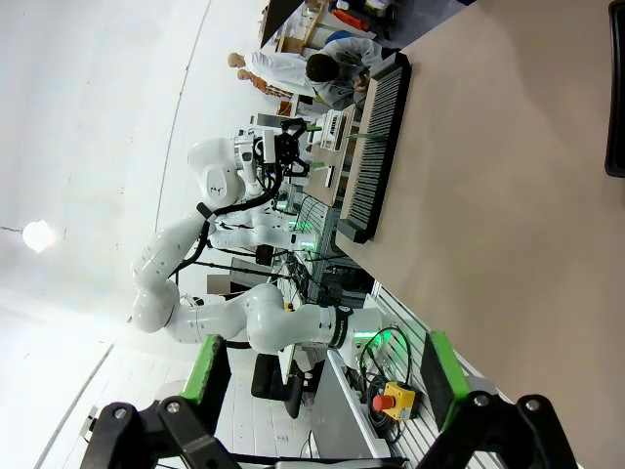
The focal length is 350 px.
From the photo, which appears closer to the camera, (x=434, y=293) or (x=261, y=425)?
(x=434, y=293)

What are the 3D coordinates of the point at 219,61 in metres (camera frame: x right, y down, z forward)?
(-1.447, -2.752, 4.721)

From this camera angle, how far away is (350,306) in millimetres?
2186

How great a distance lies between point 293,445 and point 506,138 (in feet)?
10.496

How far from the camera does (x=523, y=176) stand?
38.4 cm

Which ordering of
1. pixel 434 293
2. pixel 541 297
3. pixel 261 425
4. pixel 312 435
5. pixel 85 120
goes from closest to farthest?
1. pixel 541 297
2. pixel 434 293
3. pixel 312 435
4. pixel 261 425
5. pixel 85 120

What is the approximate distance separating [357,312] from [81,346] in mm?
3706

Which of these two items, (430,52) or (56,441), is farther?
(56,441)

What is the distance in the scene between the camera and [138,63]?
4405 millimetres

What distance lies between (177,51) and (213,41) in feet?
1.885

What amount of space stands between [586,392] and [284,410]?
3.535m

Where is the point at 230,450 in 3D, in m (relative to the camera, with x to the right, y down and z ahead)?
(-0.722, 1.801, 2.613)

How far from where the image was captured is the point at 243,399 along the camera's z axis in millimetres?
3397

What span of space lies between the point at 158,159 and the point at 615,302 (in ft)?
17.907

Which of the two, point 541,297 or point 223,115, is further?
point 223,115

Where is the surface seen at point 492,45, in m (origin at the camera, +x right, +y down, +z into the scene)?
(0.291, -0.322, 0.460)

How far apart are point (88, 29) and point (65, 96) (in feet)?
3.746

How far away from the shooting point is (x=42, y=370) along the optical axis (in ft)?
8.503

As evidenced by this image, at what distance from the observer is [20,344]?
276.4 cm

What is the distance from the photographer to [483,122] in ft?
1.567

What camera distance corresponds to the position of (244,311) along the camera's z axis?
0.965 meters

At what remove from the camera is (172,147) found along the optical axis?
15.910ft

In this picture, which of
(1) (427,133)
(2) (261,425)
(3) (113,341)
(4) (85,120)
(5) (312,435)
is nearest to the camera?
(1) (427,133)
